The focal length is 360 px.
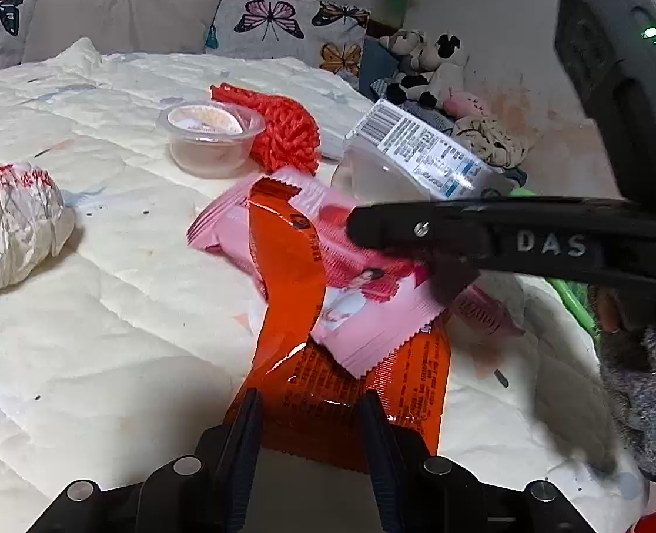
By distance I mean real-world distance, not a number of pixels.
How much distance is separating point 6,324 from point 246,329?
108 mm

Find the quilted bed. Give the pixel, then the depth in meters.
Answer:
(104, 332), 0.123 meters

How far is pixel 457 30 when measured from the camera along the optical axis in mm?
1231

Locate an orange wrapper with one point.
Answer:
[345, 402]

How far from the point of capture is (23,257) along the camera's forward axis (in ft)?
0.37

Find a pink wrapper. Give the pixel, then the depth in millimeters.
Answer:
(368, 291), 141 millimeters

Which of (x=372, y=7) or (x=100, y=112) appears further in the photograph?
(x=372, y=7)

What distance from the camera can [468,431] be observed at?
14.8 centimetres

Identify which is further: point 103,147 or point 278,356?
point 103,147

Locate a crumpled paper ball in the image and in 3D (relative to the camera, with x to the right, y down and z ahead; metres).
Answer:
(10, 226), at (-0.126, -0.021, 0.103)

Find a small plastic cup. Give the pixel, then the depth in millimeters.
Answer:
(216, 141), 193 millimeters

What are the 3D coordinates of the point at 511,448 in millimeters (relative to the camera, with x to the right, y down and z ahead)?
(94, 88, 148)

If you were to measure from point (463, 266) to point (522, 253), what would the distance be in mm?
59

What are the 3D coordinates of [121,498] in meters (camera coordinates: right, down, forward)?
(-0.047, 0.052, 0.060)

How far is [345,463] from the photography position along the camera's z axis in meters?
0.12

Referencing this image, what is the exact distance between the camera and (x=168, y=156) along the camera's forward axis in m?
0.23

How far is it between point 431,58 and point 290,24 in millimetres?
546

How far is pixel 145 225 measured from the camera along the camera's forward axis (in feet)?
0.57

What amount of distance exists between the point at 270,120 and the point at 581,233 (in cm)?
19.0

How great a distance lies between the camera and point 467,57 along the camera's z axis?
3.887 ft

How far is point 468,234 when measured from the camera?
4.17 inches

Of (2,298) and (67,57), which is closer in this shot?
(2,298)

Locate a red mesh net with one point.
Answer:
(286, 135)
